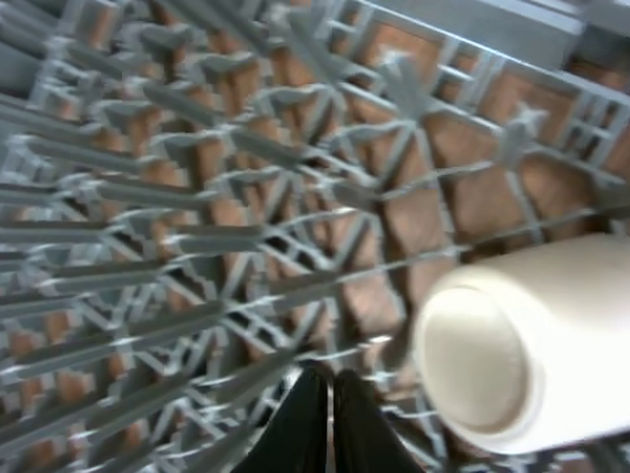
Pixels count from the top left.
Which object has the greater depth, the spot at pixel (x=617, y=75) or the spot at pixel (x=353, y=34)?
the spot at pixel (x=353, y=34)
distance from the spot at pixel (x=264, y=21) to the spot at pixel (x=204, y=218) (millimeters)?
130 millimeters
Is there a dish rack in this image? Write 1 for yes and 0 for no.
1
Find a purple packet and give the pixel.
no purple packet in view
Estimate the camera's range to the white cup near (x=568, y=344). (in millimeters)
125 millimeters
